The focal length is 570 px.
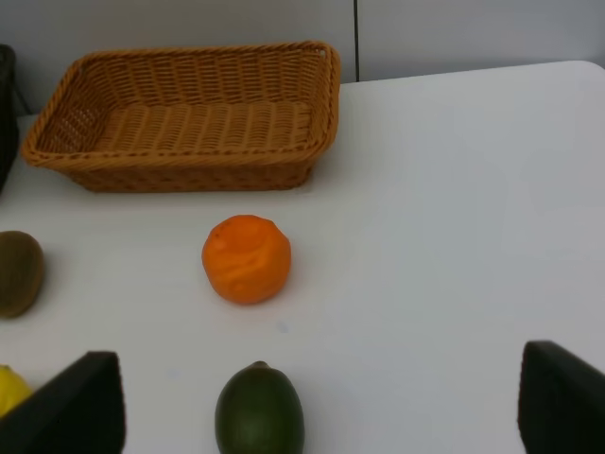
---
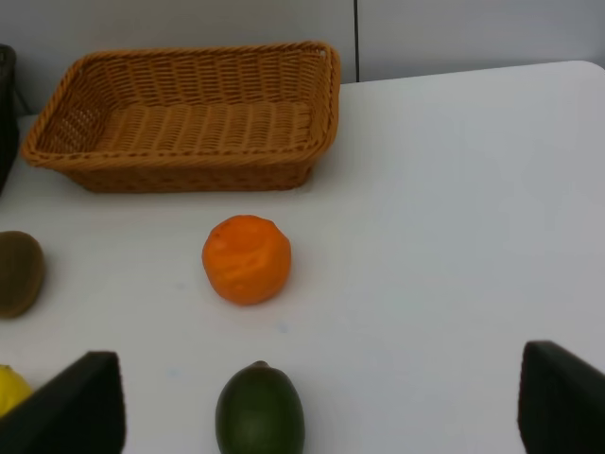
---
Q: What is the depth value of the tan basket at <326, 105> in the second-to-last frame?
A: 53.3 cm
